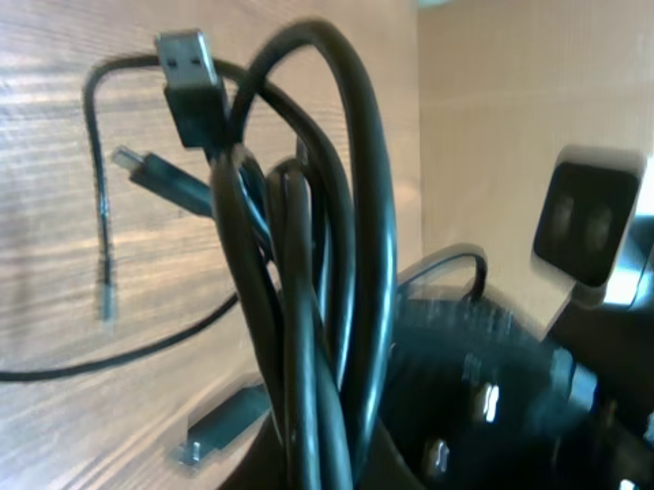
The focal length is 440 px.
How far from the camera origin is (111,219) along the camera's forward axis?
336mm

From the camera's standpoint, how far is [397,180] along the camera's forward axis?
845 mm

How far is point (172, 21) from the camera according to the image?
377mm

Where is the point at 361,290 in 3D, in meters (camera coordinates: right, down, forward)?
(0.006, 0.007, 0.071)

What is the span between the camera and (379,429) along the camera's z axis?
7.0 centimetres

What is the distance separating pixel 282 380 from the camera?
69 millimetres

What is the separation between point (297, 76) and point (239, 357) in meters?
0.338

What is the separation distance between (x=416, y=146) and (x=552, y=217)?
2.669 ft

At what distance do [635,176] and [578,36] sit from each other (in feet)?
2.721

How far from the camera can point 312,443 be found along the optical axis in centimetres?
6.3

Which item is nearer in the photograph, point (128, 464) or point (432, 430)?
point (432, 430)

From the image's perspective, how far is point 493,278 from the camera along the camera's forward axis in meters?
0.934

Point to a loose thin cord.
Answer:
(19, 374)

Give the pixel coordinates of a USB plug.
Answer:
(184, 66)

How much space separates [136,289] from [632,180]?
1.112ft

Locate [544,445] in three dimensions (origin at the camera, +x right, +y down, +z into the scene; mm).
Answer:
(59, 55, 119)

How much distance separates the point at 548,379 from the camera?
11.4 centimetres

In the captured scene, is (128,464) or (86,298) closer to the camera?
(86,298)

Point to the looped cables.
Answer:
[305, 274]

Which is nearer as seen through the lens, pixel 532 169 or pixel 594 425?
pixel 594 425
